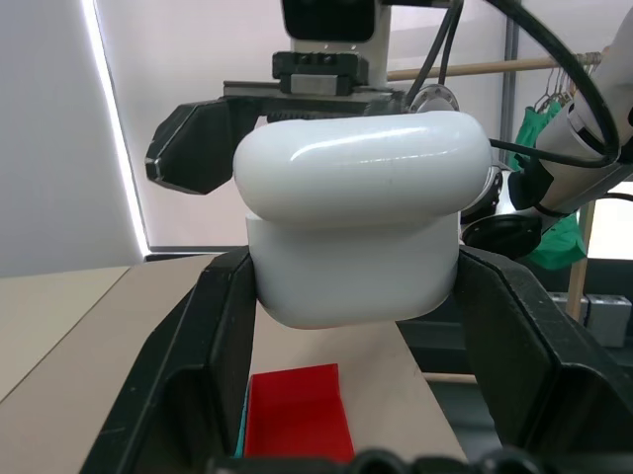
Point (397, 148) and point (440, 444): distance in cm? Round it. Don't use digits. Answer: twenty-five centimetres
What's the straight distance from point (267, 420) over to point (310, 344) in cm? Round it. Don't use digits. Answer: ten centimetres
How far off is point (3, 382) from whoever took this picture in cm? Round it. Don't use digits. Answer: thirty-eight centimetres
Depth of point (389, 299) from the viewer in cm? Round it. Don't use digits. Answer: nine centimetres
